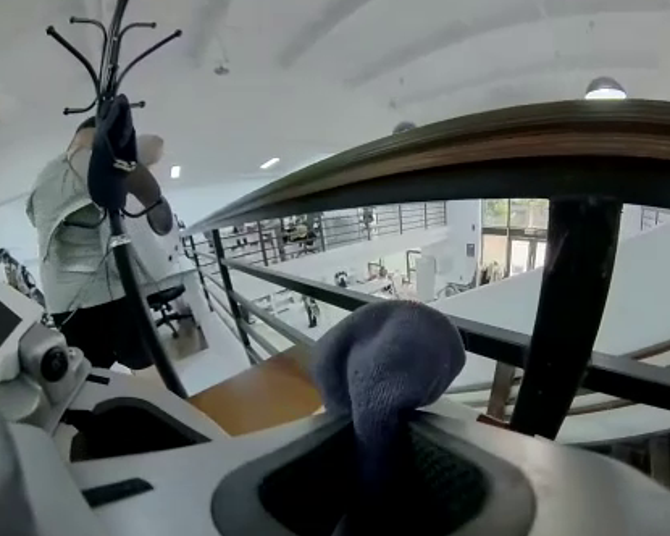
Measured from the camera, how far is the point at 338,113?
5512mm

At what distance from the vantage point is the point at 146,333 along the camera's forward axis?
0.671m

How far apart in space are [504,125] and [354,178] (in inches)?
6.44

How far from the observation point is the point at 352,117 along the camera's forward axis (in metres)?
5.726

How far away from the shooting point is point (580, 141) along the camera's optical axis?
0.324ft

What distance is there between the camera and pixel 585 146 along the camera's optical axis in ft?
0.319

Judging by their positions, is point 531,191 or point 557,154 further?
point 531,191

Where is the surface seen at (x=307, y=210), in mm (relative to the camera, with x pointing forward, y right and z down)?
(405, -46, -95)

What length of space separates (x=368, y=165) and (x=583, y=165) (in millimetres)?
188

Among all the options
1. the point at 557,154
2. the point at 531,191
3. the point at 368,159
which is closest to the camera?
the point at 557,154

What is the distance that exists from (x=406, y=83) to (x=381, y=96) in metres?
0.703

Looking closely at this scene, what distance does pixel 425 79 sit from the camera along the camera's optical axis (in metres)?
4.610

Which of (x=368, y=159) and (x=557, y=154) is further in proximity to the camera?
(x=368, y=159)

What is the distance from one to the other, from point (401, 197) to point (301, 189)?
0.174 meters

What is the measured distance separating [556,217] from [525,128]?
0.078m

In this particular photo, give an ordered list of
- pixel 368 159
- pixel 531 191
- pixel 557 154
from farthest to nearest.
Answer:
pixel 368 159
pixel 531 191
pixel 557 154

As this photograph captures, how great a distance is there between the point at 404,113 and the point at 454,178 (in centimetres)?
749.9

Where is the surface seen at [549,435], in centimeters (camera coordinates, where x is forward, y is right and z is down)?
(17.1, 23.2, 18.4)

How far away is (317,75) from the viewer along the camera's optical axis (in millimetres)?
4463

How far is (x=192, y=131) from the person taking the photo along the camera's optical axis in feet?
14.790

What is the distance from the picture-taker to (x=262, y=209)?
53.6 centimetres

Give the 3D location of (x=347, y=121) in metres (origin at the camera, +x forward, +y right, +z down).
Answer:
(5.803, 0.242, -3.717)

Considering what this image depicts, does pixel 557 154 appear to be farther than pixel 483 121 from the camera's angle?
No
